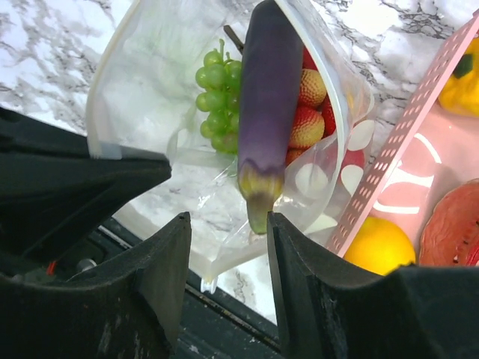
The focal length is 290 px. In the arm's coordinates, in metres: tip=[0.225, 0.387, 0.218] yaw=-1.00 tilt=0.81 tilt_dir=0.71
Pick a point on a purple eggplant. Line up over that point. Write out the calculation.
Purple eggplant: pixel (267, 90)
Spot straight below the gripper: (263, 185)
Error right in the picture ≈ 0.014 m
Error up in the picture ≈ 0.080 m
Picture right, in the arm's axes = (cos(yaw), sin(yaw)) = (cos(-1.00), sin(-1.00)) = (0.540, -0.841)
Picture up, in the arm's axes = (-sin(yaw), cos(yaw)) = (0.841, 0.540)
Move = error right × picture right + error up × picture up = 0.014 × (0.540, -0.841) + 0.080 × (0.841, 0.540) = (0.075, 0.031) m
Goal = tip + move = (0.225, 0.387) + (0.075, 0.031) = (0.300, 0.418) m
Distance to move = √(0.075² + 0.031²) = 0.081 m
Lined up before moving (within 0.02 m)? 0.081 ≥ 0.02, so no
